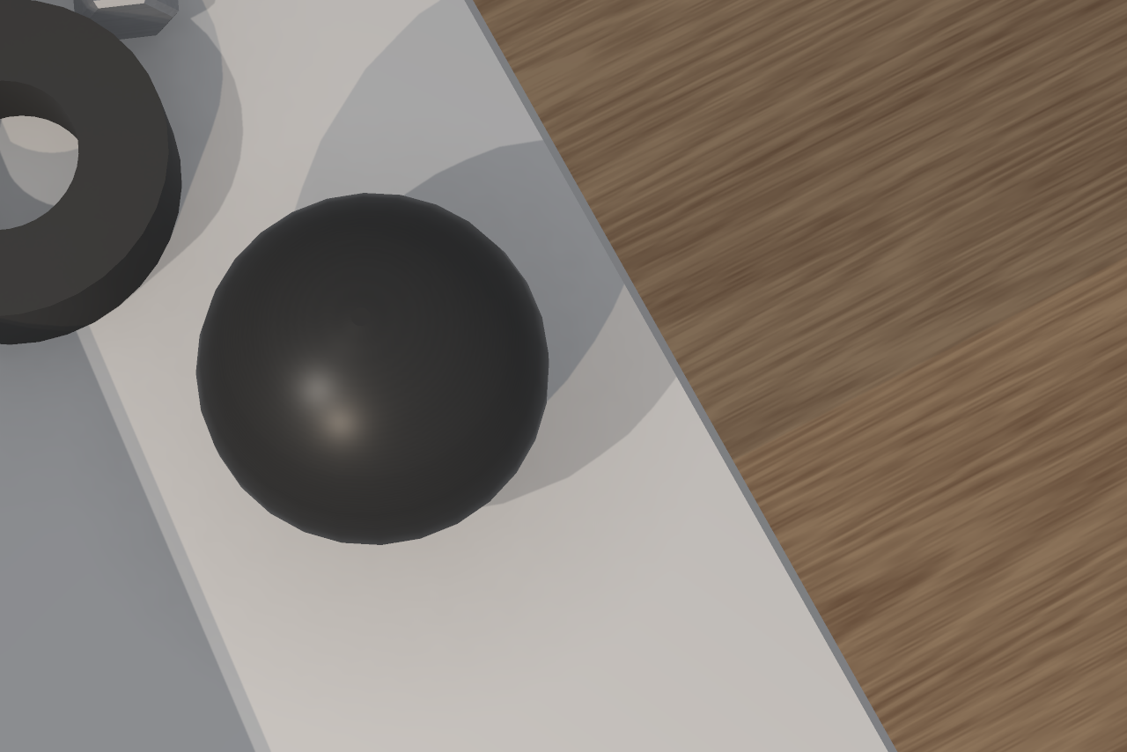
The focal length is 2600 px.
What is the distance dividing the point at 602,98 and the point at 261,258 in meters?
1.07

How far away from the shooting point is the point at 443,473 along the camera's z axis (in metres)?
0.47

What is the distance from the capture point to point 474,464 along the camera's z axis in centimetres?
47.3

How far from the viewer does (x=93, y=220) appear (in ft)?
1.70

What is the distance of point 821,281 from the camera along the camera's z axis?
4.914 ft

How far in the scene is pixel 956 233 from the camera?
1.51 metres

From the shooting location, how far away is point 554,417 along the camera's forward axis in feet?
1.73

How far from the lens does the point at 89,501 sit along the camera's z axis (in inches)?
20.51

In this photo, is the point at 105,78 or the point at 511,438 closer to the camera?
the point at 511,438

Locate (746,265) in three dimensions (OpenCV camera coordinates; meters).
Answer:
(0.105, -0.064, 1.501)

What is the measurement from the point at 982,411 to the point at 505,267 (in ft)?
3.36

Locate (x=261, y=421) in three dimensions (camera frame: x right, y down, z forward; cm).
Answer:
(-5.4, 0.8, 46.8)

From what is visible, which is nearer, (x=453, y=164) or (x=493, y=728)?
(x=493, y=728)

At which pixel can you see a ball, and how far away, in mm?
(372, 369), 460 mm

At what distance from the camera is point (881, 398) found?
4.851 ft

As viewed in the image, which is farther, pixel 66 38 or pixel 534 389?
pixel 66 38
